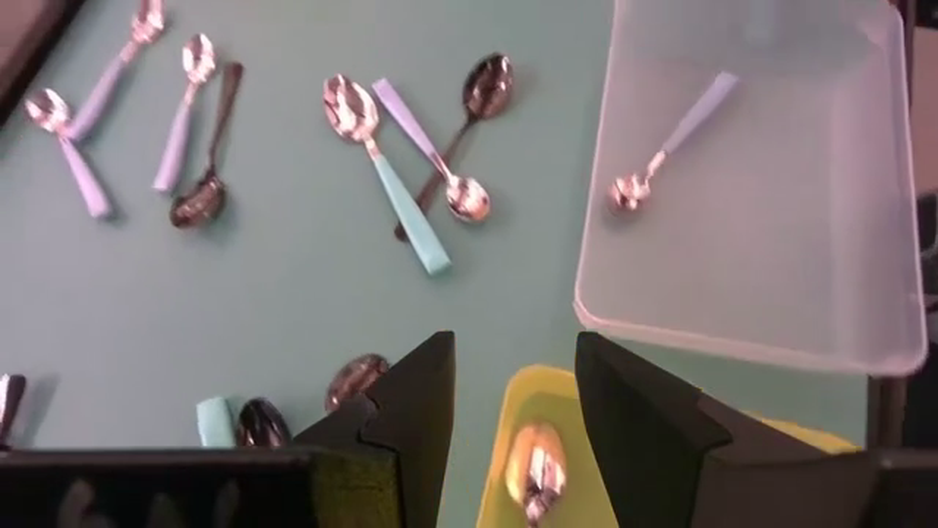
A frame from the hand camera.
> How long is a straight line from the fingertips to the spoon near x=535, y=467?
21.5 cm
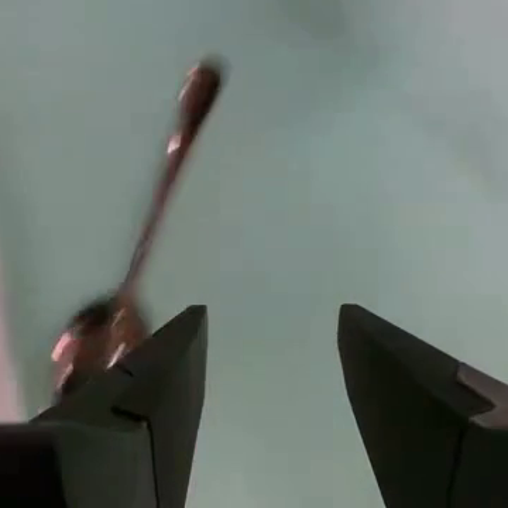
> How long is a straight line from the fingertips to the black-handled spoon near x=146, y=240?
11.7 cm
